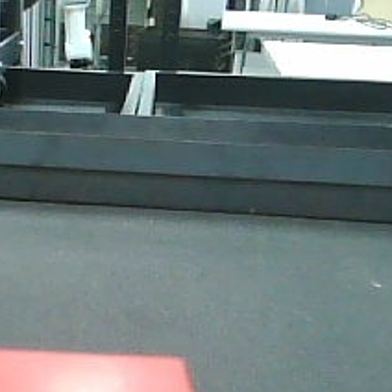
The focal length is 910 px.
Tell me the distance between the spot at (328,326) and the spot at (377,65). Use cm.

About 149.5 centimeters.

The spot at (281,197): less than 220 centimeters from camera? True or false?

True.

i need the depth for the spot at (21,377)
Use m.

About 0.102 meters.

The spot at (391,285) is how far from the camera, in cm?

About 83.5 centimeters.

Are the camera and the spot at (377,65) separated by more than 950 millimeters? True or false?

True.

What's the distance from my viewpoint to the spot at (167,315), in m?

About 0.739 meters.

